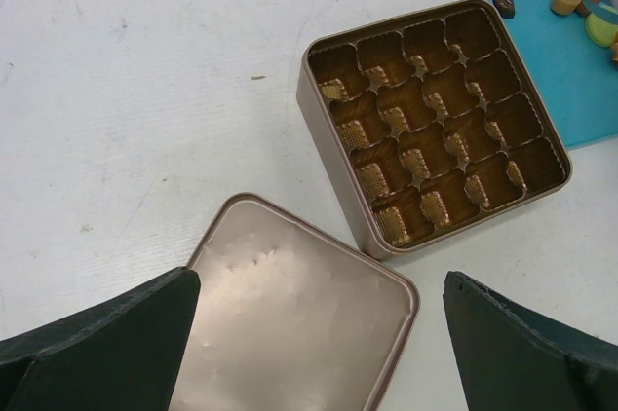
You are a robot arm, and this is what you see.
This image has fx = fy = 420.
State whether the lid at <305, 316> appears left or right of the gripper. The lateral correction needed for the lid at <305, 316> is to the left.
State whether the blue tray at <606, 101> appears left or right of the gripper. The lateral correction needed for the blue tray is to the right.
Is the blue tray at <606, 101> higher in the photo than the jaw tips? Yes.
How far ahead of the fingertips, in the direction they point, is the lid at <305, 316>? To be level with the lid at <305, 316>, the gripper must still advance 3.3 inches.
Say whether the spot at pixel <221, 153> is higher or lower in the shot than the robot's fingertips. The spot at pixel <221, 153> is higher in the shot.
